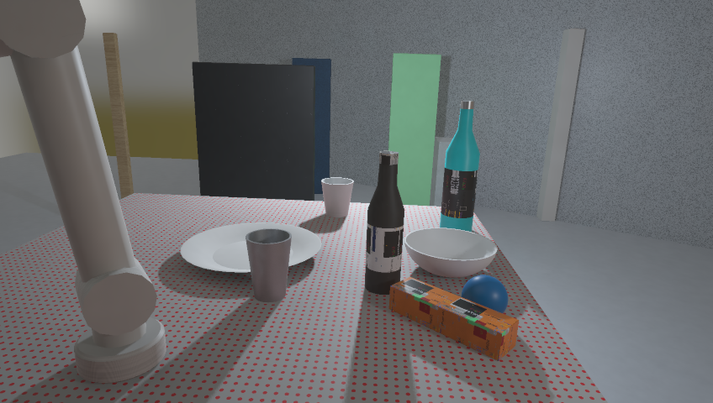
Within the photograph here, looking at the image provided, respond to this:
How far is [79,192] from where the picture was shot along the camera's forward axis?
0.452 metres

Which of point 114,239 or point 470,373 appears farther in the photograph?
point 470,373

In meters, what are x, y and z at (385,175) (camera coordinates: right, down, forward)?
(0.045, -0.040, 0.693)

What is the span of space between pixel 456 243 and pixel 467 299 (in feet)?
0.854

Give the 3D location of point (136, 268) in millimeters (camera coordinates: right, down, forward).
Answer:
(-253, 77, 511)

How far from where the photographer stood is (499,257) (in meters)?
0.903

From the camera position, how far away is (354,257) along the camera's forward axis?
88.0 cm

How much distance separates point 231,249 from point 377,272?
1.079ft

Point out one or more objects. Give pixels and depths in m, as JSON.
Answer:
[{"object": "box", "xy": [455, 317], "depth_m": 0.600}, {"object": "cup", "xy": [269, 263], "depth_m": 0.669}, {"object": "bottle", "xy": [384, 228], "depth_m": 0.700}, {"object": "bowl", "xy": [451, 249], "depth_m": 0.891}]

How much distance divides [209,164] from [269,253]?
189.8 centimetres

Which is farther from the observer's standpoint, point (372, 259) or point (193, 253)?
point (193, 253)

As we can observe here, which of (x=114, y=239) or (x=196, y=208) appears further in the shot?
(x=196, y=208)

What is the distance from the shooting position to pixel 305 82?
227.6 cm

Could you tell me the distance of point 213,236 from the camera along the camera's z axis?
3.027 feet

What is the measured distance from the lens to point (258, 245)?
0.658 metres

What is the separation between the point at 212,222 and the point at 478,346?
70.5cm

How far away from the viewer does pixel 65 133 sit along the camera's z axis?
0.432m

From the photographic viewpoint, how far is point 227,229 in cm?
95.5
